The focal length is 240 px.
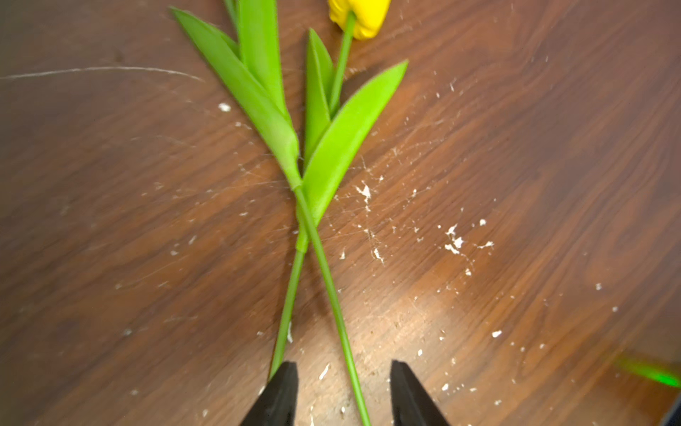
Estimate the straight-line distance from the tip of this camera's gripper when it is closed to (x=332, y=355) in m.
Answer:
0.050

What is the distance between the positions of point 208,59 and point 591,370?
13.38 inches

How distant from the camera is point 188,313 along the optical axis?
12.6cm

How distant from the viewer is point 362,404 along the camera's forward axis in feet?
0.449

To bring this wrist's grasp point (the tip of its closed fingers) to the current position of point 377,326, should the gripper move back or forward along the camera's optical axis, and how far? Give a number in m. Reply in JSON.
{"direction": "forward", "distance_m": 0.054}

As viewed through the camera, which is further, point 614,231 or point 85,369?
point 614,231

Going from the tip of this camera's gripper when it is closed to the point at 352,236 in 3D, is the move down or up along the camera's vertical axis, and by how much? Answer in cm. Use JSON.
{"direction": "up", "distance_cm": 4.6}

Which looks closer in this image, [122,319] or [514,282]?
[122,319]

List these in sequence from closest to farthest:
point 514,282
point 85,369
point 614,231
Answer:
point 85,369 → point 514,282 → point 614,231

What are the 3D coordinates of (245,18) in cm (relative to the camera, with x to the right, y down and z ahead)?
(-4.7, -9.9, 11.9)

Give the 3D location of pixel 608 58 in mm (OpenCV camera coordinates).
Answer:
(234, -141, 209)

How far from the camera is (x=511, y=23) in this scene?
0.610ft

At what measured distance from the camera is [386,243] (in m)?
0.153

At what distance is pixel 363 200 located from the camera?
0.151 meters

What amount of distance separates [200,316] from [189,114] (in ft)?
0.334

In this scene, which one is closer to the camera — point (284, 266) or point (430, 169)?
point (284, 266)

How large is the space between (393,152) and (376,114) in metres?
0.027

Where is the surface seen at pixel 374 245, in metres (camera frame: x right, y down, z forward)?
(0.021, 0.009, 0.151)

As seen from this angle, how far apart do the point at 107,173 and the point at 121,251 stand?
0.123ft

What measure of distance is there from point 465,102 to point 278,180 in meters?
0.144

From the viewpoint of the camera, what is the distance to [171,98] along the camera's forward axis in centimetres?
12.9

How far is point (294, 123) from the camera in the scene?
0.143 metres

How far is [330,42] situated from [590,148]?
0.226m

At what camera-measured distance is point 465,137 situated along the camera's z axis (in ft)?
0.563

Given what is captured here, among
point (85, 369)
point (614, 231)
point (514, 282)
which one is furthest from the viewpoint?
point (614, 231)

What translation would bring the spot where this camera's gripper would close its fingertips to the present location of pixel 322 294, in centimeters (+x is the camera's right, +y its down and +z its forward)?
(-1.1, -1.5, 4.7)

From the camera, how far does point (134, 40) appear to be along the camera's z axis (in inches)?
4.96
